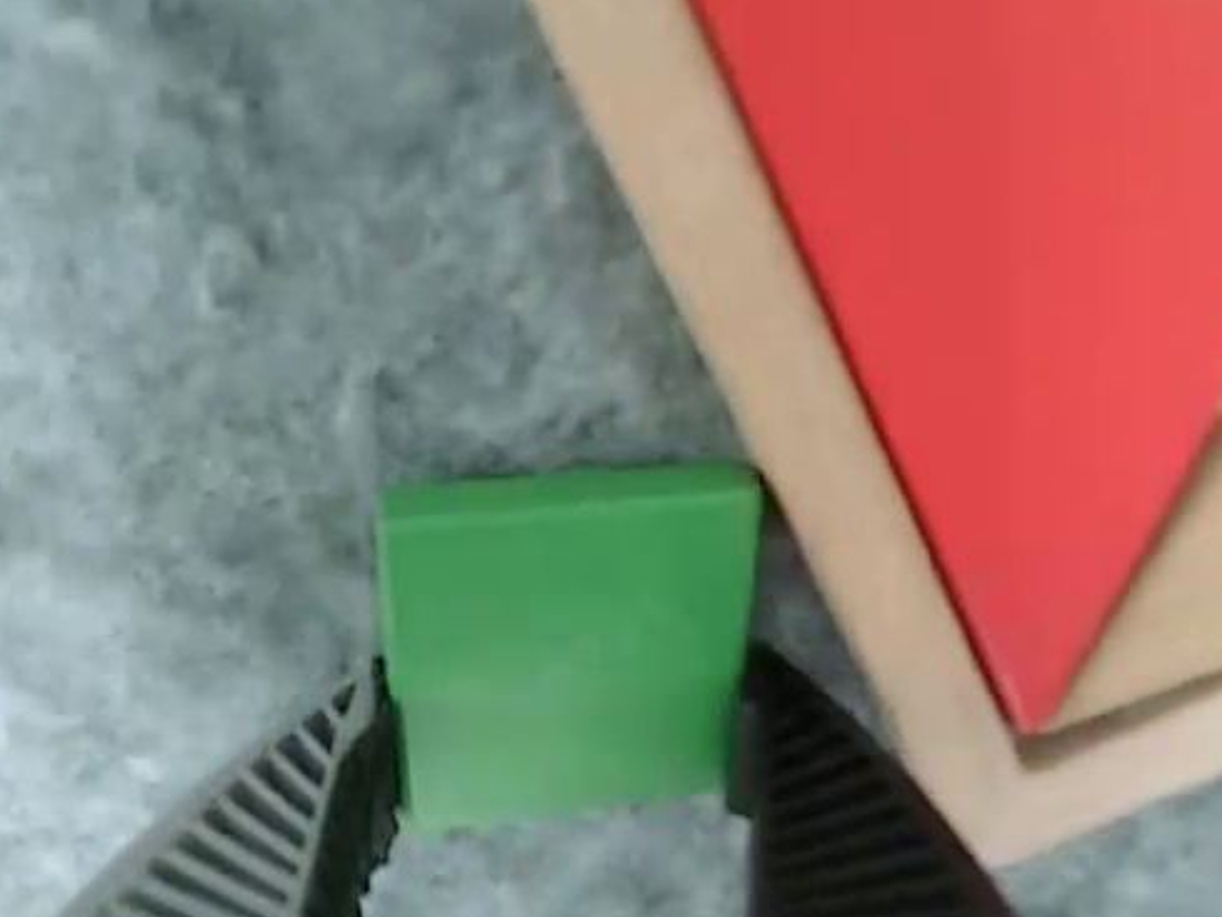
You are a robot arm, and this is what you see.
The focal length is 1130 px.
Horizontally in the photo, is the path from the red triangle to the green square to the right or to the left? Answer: left
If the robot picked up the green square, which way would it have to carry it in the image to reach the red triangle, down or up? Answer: up
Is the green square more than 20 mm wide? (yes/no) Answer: yes
